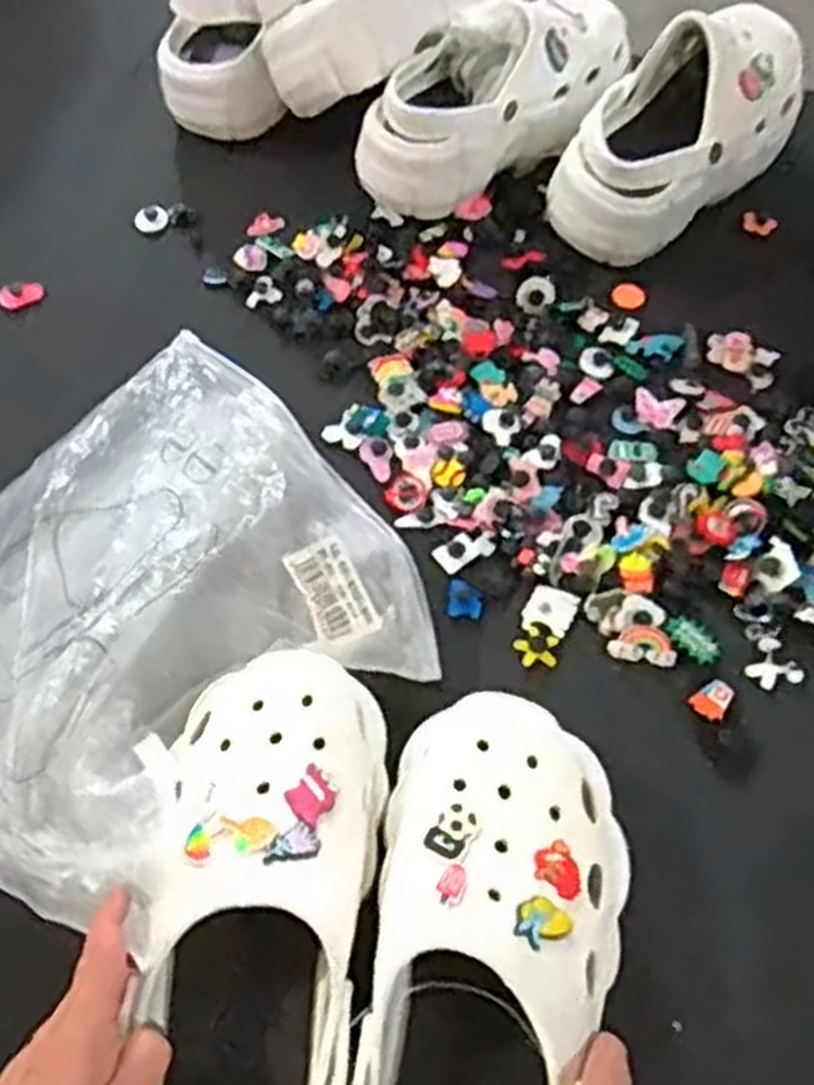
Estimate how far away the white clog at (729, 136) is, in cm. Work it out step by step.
Endpoints: (790, 22), (577, 253)
Real size: about 23.8 cm
Size in pixels = sqrt((790 - 577)^2 + (253 - 22)^2) = 314 px
Focal length: about 970 px
Distance from the camera = focal length * real size / size in pixels = 970 * 23.8 / 314 = 73.5 cm
